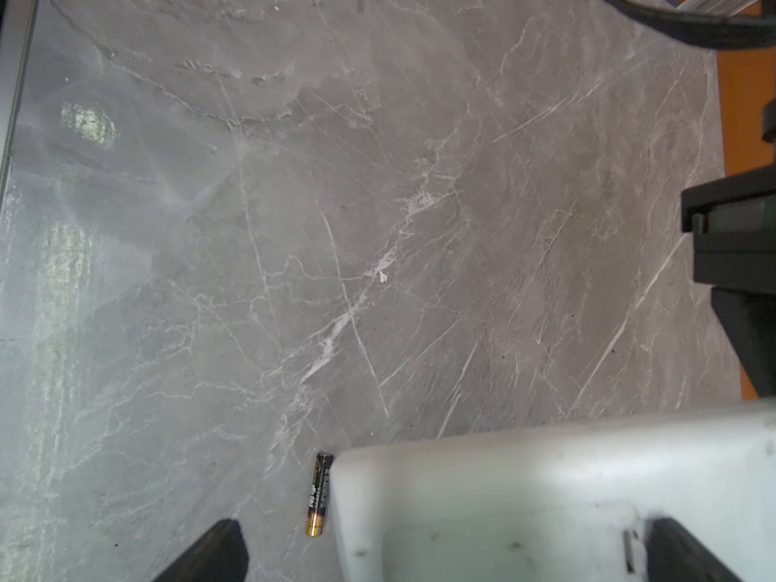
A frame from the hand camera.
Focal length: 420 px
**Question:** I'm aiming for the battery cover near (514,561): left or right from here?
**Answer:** right

